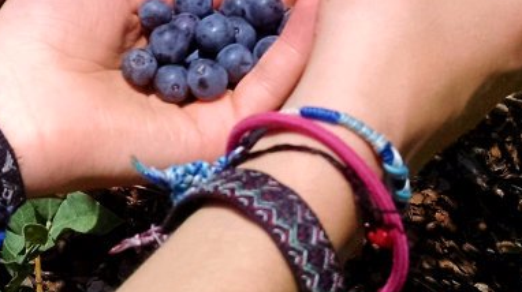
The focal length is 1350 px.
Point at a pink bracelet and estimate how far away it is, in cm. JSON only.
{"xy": [366, 180], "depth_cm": 45.3}
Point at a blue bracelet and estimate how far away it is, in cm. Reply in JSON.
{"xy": [377, 145], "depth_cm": 46.2}
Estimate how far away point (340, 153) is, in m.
0.45
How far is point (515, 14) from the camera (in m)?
0.50
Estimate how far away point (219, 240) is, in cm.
43.4
